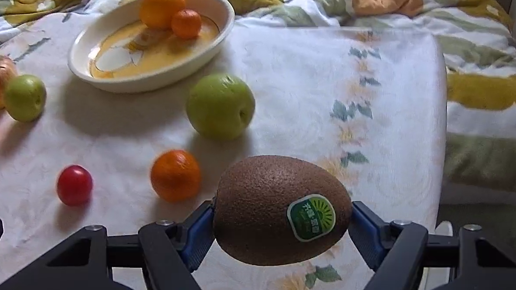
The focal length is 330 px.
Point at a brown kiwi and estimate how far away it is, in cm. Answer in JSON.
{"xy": [258, 227], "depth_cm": 11.2}
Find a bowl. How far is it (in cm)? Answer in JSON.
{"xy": [212, 6], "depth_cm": 37.4}
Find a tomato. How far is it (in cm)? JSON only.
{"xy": [74, 185], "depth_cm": 20.5}
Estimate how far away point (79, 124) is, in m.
0.27
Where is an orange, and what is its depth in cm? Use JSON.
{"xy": [175, 173], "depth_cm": 20.6}
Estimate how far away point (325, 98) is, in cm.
29.3
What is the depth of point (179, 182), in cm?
20.7
